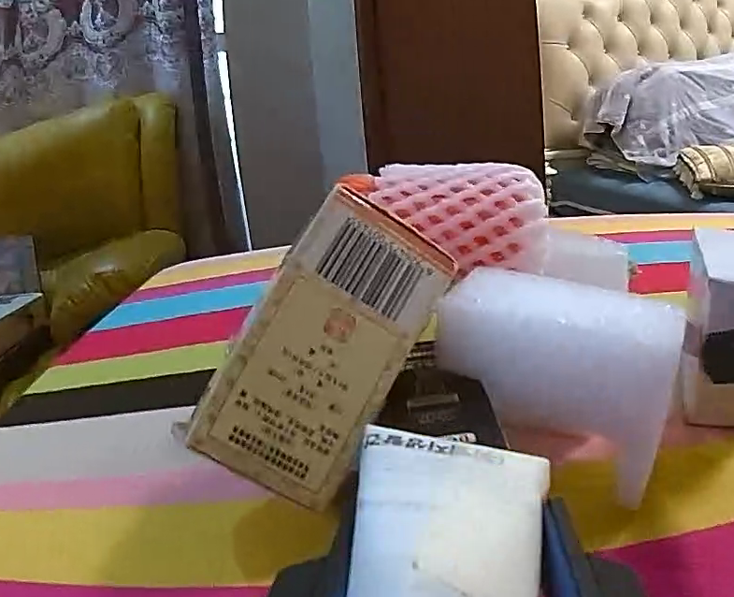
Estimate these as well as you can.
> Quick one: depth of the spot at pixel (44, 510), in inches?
roughly 8.7 in
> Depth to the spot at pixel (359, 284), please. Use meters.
roughly 0.186 m
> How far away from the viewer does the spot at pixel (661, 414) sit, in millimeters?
roughly 157 mm
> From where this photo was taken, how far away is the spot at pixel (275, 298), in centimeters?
roughly 17.7 cm
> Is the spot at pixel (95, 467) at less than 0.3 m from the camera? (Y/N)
Y
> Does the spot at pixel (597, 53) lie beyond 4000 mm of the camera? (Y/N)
N
